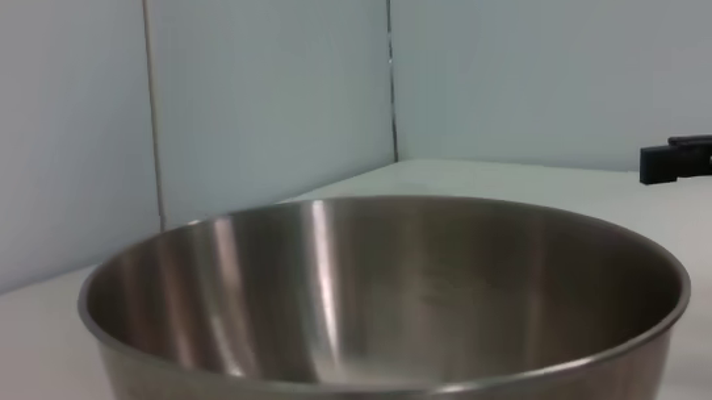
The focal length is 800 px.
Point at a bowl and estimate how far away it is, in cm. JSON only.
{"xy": [386, 311], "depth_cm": 40.1}
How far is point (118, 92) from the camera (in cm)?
65.3
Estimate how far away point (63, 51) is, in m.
0.612
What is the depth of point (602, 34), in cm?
81.3
